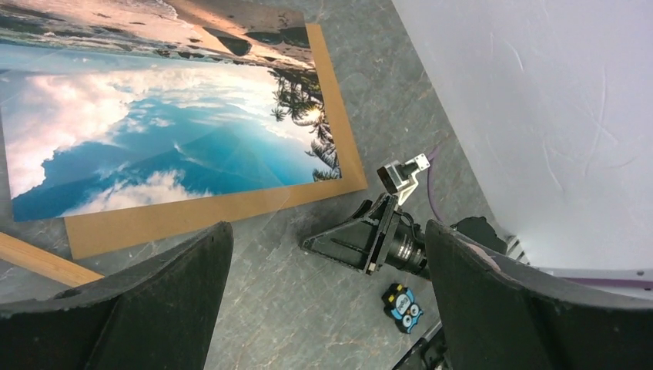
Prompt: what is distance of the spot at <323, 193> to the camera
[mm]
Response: 512 millimeters or so.

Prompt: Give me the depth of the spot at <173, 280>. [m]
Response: 0.092 meters.

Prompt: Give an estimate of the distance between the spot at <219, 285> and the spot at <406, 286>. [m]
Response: Straight line: 0.484 meters.

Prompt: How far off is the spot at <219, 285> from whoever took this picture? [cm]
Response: Roughly 13.1 centimeters from the viewpoint.

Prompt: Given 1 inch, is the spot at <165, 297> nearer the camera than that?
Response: no

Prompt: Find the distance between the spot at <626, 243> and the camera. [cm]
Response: 62.3 centimeters from the camera.

